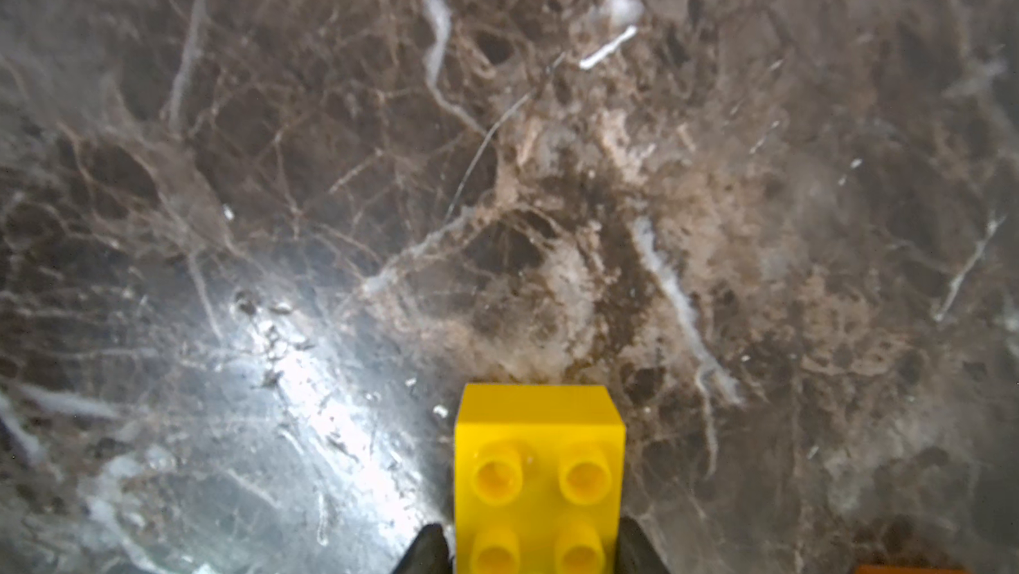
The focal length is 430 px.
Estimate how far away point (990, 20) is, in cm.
8.8
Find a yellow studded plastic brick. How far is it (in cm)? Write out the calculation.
Location: (538, 423)
Edges: (454, 523), (618, 526)
Apparent size = sqrt((618 - 454)^2 + (526 - 523)^2) = 164 px
True size ≈ 3.2 cm
Distance = focal length * true size / apparent size = 430 * 3.2 / 164 = 8.4 cm
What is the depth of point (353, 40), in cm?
8.4
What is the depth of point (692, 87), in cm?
8.8
